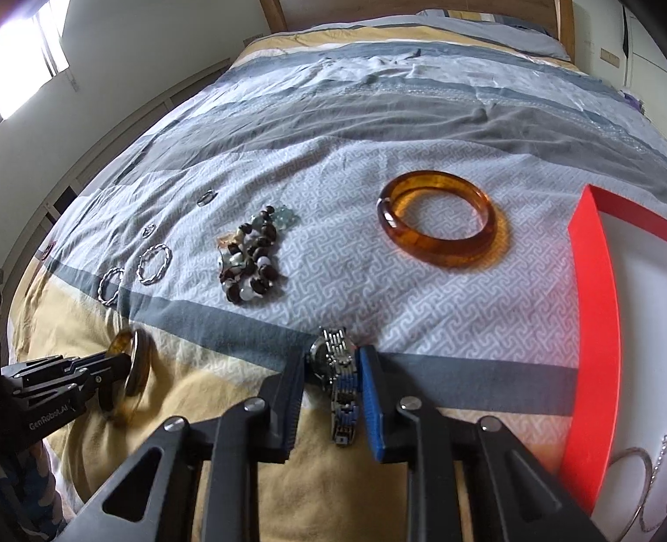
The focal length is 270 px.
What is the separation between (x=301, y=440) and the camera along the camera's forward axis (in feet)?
0.312

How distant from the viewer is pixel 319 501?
0.251 ft

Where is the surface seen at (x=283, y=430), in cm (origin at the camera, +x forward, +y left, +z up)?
(6.8, 1.5, -4.7)

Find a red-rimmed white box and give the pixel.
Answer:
(595, 339)

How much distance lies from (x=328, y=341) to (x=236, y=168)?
0.695 ft

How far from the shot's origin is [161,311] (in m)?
0.157

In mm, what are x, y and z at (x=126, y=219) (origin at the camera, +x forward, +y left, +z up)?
(255, 254, 67)

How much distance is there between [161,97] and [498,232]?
181.3cm

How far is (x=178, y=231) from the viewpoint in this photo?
0.681 feet

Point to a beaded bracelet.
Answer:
(249, 260)

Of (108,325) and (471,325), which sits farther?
(108,325)

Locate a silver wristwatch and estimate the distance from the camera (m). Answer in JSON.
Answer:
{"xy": [343, 383], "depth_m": 0.102}

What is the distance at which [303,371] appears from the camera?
0.103 meters

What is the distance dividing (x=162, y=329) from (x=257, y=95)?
19.86 inches

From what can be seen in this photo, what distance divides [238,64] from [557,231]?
1397 mm

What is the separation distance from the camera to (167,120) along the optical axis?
0.612m

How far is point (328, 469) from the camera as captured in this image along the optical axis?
0.085 metres

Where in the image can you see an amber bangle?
(437, 225)

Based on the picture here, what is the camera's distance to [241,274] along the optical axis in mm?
154

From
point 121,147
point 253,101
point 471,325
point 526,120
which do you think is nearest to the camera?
point 471,325

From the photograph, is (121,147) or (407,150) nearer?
(407,150)
